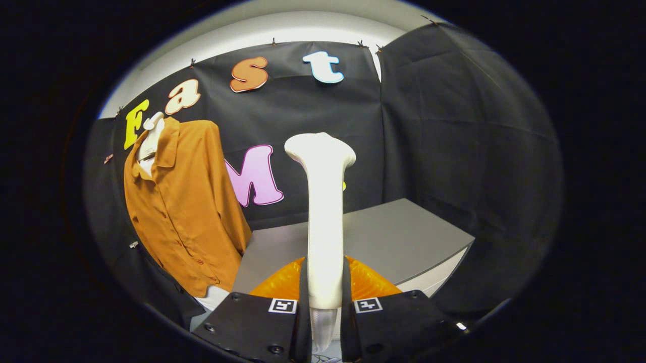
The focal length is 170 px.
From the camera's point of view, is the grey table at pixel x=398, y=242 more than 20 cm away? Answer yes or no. yes
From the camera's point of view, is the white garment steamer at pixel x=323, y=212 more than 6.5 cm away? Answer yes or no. yes
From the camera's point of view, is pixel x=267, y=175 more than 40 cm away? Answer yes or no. yes
